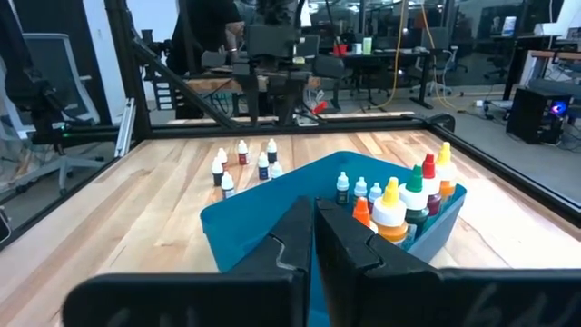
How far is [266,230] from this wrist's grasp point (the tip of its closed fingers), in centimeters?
28.3

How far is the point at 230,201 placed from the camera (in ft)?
1.080

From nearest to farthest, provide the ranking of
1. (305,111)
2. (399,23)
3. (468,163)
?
(468,163)
(305,111)
(399,23)

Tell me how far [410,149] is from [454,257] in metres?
0.351

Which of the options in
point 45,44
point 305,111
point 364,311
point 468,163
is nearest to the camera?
point 364,311

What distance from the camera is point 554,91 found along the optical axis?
298.9 centimetres

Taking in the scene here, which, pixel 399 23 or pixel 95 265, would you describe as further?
pixel 399 23

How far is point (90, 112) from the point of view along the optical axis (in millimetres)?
2582

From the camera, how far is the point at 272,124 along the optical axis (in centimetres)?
79.7

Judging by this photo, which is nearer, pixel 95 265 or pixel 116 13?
pixel 95 265

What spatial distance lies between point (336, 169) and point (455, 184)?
16.7 cm

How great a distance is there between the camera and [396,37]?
3558mm

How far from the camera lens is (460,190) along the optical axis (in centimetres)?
32.6

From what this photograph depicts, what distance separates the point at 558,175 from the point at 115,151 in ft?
10.278

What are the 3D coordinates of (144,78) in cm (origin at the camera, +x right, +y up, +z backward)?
(-38.2, 22.5, -77.7)

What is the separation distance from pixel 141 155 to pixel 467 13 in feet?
14.779

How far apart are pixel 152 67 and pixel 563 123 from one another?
387.4 cm

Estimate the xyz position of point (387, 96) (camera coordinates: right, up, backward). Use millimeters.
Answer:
(1349, 922, -4072)

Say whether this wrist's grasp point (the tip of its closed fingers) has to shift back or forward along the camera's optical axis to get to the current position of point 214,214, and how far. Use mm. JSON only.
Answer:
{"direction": "forward", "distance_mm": 211}

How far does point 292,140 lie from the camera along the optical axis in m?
0.732

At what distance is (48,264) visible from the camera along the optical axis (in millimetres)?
337

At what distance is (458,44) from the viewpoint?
3.925 metres

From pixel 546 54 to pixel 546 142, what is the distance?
1.015 metres

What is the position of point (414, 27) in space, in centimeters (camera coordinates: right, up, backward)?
(152.9, 166.0, -358.9)

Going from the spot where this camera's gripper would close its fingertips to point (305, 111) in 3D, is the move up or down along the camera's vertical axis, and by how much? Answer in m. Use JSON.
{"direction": "up", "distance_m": 0.162}

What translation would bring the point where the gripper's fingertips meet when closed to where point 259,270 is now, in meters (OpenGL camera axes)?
(-0.016, -0.002, 0.052)
